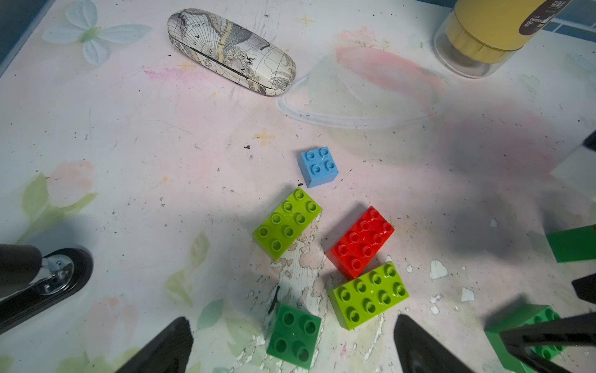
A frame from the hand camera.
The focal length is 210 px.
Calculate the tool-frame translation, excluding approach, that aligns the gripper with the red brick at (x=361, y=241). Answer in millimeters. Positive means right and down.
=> [+65, +34]
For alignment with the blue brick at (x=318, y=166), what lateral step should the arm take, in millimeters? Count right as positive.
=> +28
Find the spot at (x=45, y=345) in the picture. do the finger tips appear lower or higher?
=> higher
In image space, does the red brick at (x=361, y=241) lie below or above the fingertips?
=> above
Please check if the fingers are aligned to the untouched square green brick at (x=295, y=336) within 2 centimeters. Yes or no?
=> no
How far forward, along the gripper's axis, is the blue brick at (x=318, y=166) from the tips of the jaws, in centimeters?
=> 14.4
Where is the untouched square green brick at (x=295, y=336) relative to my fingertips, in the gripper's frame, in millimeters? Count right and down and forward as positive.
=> [+3, +56, +27]
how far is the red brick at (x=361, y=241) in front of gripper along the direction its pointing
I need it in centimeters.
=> 9.6
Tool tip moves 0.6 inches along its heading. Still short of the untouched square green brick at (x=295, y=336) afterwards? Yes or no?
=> yes
